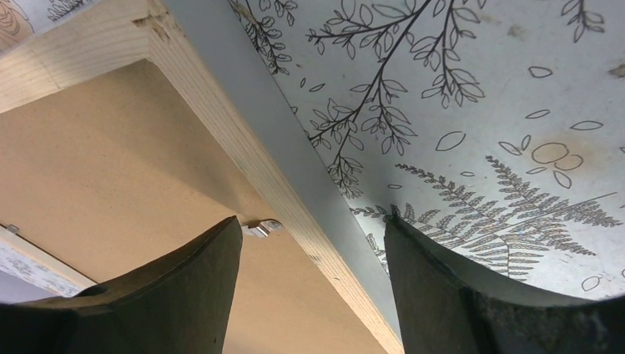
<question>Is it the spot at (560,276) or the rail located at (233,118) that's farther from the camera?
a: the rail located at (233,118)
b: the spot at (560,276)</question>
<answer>b</answer>
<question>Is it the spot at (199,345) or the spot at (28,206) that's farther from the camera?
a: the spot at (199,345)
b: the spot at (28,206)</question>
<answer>b</answer>
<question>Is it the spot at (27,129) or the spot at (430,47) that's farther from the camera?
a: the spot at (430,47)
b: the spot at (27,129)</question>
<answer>b</answer>
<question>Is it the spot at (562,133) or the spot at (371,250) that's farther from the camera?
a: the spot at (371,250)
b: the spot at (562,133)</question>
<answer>a</answer>
